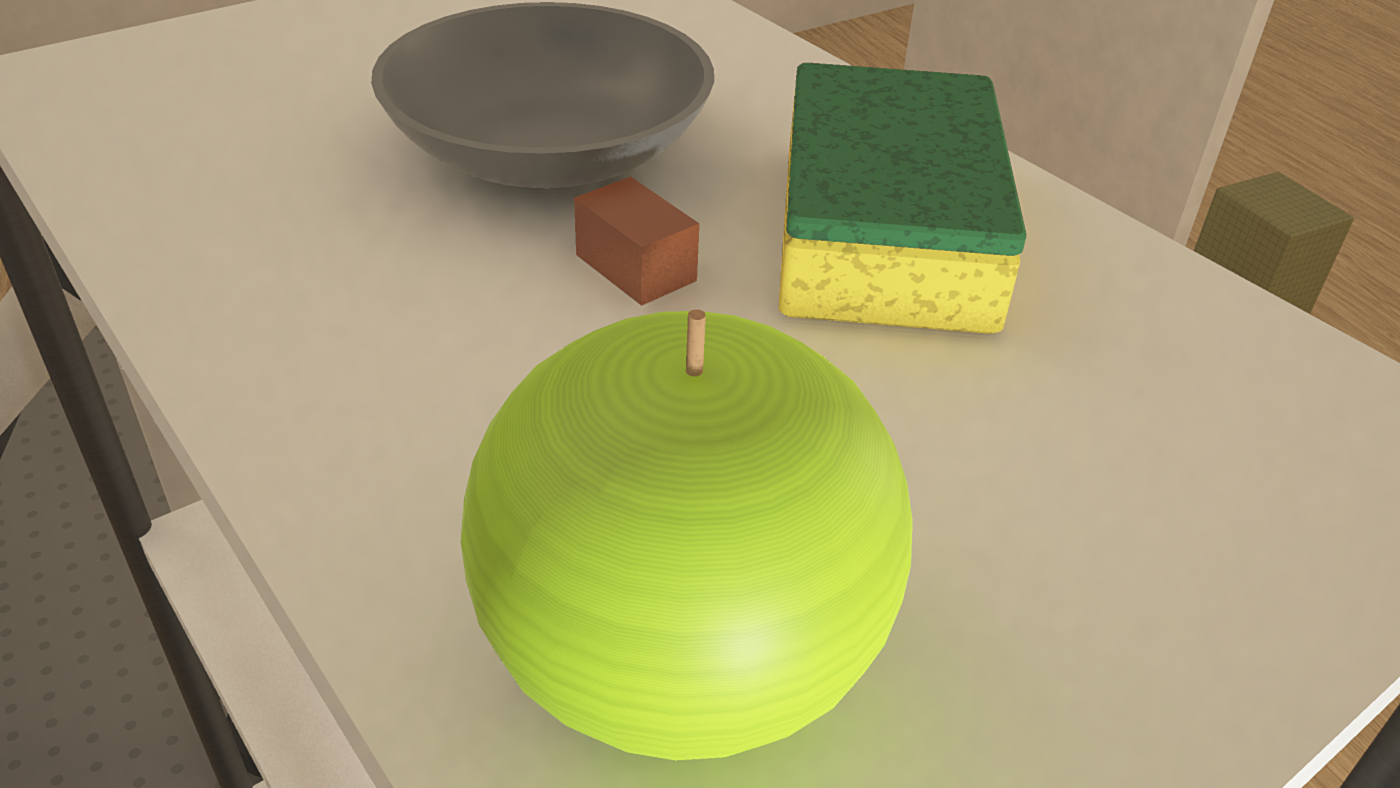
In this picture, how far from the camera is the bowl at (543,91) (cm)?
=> roughly 37.1 cm
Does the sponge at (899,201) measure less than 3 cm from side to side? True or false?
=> false
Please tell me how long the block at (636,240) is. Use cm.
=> roughly 3.6 cm
